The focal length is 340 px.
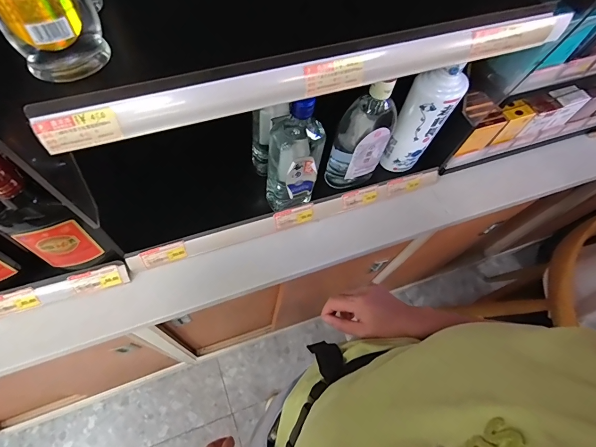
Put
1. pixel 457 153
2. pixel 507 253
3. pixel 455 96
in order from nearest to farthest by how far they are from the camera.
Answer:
1. pixel 455 96
2. pixel 457 153
3. pixel 507 253

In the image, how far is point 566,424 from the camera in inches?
7.57

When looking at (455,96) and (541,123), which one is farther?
(541,123)

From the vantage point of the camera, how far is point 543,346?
247 millimetres

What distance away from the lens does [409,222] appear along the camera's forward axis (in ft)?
2.231

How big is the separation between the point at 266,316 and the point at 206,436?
0.462 meters

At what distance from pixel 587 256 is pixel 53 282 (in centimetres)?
114.2

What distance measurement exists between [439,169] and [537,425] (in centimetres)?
53.7

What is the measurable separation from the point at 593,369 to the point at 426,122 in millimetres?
412

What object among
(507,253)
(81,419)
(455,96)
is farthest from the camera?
(507,253)

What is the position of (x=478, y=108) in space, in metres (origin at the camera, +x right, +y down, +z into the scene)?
(0.313, -0.201, 0.628)

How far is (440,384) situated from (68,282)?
0.513 m

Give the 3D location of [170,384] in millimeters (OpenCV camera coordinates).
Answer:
(-451, 564, 1169)

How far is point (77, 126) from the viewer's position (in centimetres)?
27.8

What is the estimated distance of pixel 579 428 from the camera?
187mm

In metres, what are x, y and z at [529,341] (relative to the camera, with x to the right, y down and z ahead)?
(0.163, 0.084, 0.258)

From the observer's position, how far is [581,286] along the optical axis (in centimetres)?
83.1

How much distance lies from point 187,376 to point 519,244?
1463 millimetres

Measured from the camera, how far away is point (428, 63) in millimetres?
382

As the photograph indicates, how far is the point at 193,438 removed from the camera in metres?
1.114

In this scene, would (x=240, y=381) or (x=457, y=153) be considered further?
(x=240, y=381)

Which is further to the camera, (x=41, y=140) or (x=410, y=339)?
(x=410, y=339)

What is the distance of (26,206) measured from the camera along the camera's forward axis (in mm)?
361
